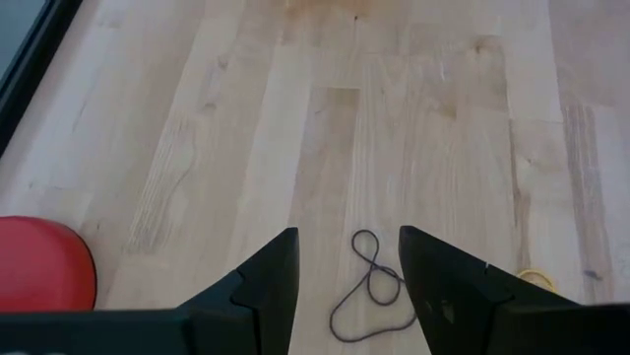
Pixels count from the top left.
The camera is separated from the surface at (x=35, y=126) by 0.32 metres.
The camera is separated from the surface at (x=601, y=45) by 0.31 metres.
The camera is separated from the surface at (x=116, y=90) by 0.33 metres.
